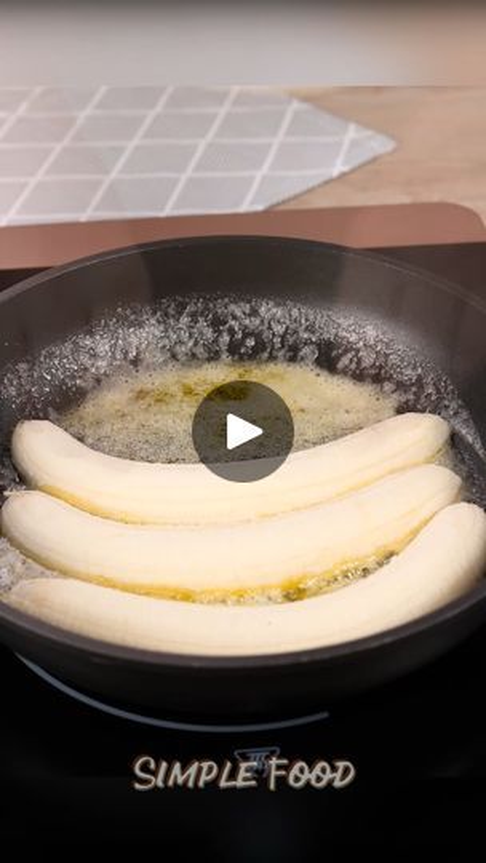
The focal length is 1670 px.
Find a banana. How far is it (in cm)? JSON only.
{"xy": [210, 491], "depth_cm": 67.4}
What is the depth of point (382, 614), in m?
0.613
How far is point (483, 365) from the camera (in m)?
0.738
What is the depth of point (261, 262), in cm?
76.9
